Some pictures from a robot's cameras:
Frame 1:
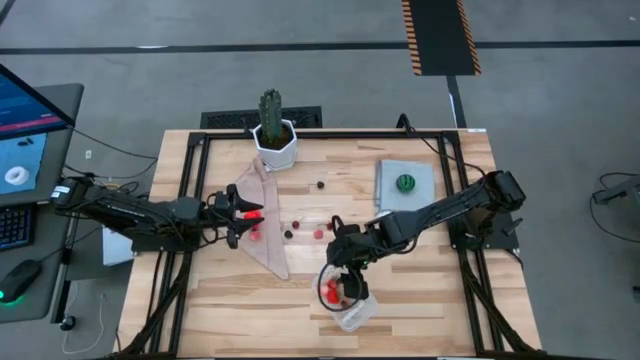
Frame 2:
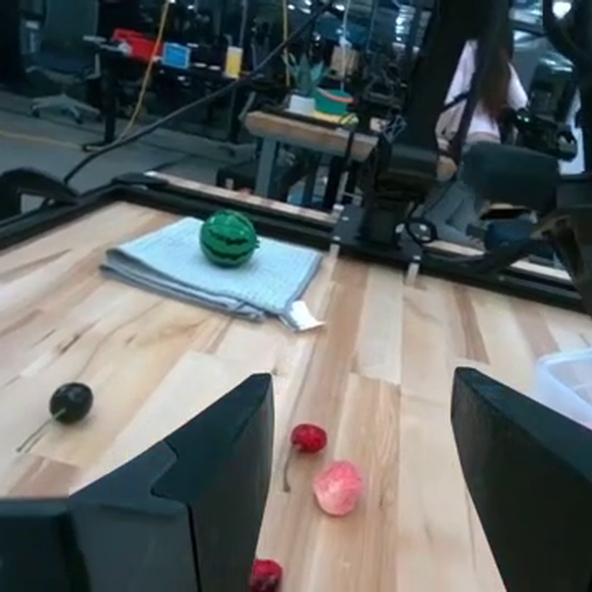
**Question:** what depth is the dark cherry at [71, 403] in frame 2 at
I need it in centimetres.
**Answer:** About 31.9 cm

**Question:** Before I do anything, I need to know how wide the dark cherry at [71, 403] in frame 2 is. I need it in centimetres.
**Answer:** About 2.4 cm

